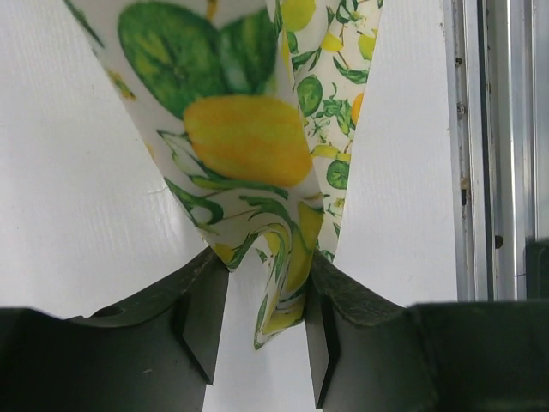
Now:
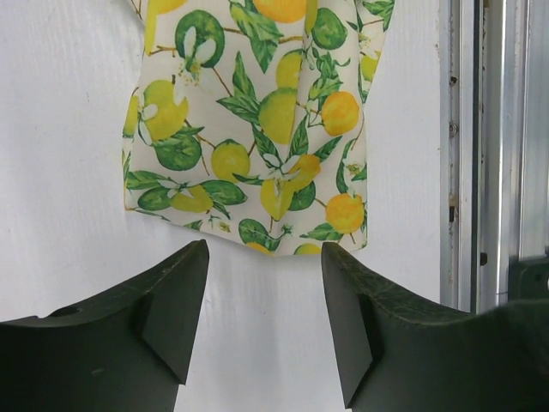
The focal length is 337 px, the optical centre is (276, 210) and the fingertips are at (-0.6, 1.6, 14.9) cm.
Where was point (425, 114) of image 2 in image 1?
[433, 94]
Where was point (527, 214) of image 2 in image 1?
[541, 194]
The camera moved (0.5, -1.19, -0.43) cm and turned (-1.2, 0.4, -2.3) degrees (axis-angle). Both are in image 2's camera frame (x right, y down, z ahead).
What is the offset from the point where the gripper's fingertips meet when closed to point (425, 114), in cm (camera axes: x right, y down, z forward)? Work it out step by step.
Same point in image 1: (433, 94)
Lens distortion: small
Corrected for the turn = (433, 94) rotated by (1.2, -0.4, 2.3) degrees = (436, 93)
Disparity in y = 93 − 114 = -21 px
Pixels from centre = 93 − 210 = -117 px
Depth = (focal length × move down − pixels from centre × move ahead) ÷ disparity = (337 × (-1.19) − (-117) × (-0.43)) ÷ (-21) = (-401.03 − 50.31) ÷ (-21) = -451.34 ÷ (-21) = 21.5 cm
Right of the camera = (x − centre x) × depth ÷ focal length = (425 − 276) × 21.5 ÷ 337 = 9.5 cm
Down from the camera = (y − centre y) × depth ÷ focal length = (114 − 210) × 21.5 ÷ 337 = -6.1 cm
Offset = (right, down, depth) − fingertips = (9.5, -6.1, 21.5) − (-0.6, 1.6, 14.9) = (10.1, -7.7, 6.6) cm
Between the fingers? no
